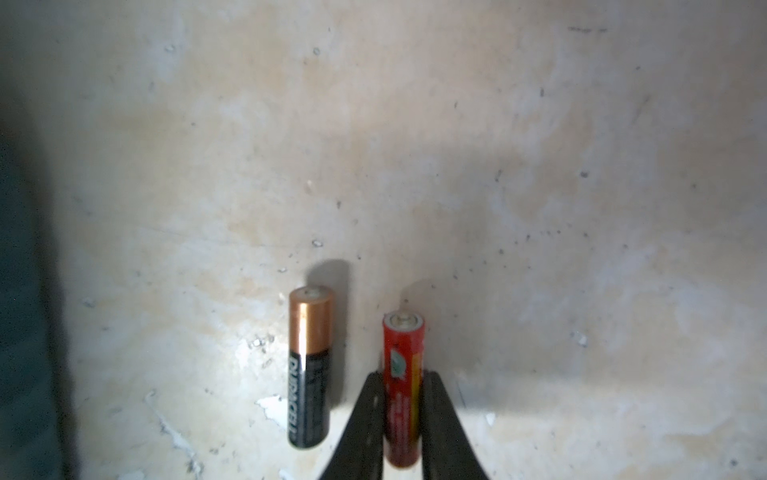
Operator: Where does the Duracell battery at pixel <312, 299> sit laterally compared with the fingertips? (Unit: inches)
Robot: left: 1.1
Operator: Quick one: in the hand's frame, is the red battery at pixel <403, 324> up or down from the tool line, and how far? (Unit: inches)
Robot: up: 1.2
